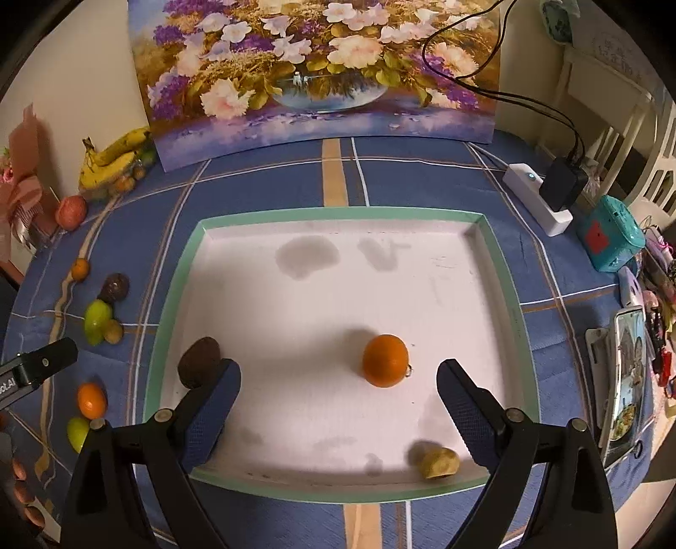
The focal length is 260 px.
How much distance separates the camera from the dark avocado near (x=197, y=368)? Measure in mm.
The dark avocado near (x=197, y=368) sits about 158 mm away.
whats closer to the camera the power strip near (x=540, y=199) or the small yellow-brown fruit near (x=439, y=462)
The small yellow-brown fruit sits closer.
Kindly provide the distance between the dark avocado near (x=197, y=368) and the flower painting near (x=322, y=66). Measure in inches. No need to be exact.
Somewhere around 15 in.
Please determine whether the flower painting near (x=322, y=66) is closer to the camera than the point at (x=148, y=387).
no
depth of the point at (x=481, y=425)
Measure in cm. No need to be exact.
Its depth is about 7 cm.
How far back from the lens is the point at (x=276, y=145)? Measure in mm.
350 mm.
